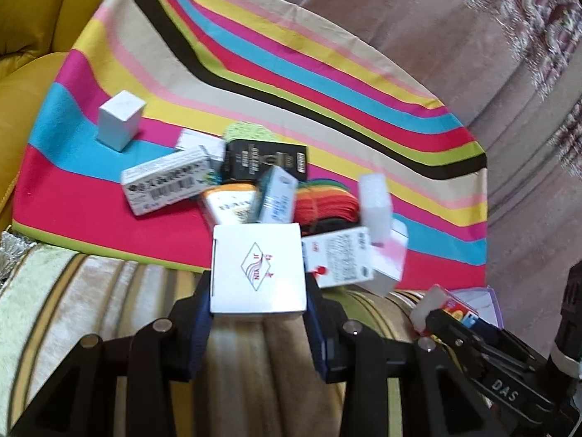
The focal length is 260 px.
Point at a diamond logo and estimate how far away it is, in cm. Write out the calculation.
Location: (256, 266)
Opposite edges: (246, 276), (267, 254)
Size in pixels = √((267 − 246)² + (276 − 254)²) = 30 px
Physical size ≈ 1.3 cm
Depth = focal length × physical size / size in pixels = 260 × 1.3 / 30 = 11.3 cm
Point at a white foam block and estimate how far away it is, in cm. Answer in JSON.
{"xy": [376, 206], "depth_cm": 20.2}
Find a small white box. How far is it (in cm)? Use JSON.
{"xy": [120, 112], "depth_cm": 19.9}
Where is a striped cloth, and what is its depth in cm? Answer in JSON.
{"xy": [214, 54], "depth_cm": 39.5}
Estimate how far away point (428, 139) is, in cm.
57.1
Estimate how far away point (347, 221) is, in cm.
21.6
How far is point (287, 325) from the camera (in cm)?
14.2
